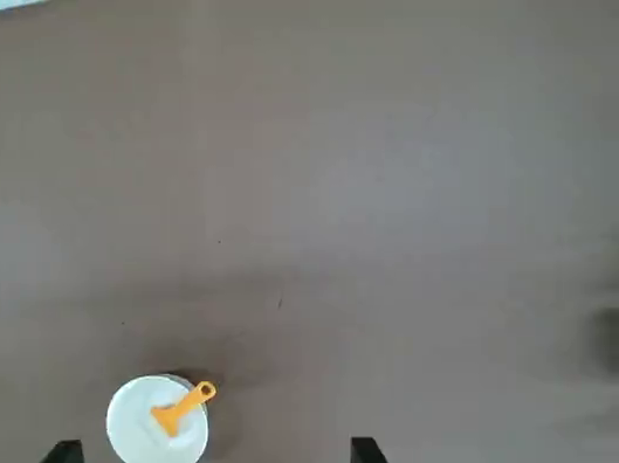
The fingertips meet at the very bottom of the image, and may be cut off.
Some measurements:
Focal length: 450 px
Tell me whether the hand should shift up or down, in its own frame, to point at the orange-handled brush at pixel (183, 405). To aim directly at the orange-handled brush at pixel (183, 405), the end effector must shift, in its own frame, down.
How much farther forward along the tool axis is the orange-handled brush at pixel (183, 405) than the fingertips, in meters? The orange-handled brush at pixel (183, 405) is 0.343 m ahead.
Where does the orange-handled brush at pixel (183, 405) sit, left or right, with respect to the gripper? Pretty sure it's left.
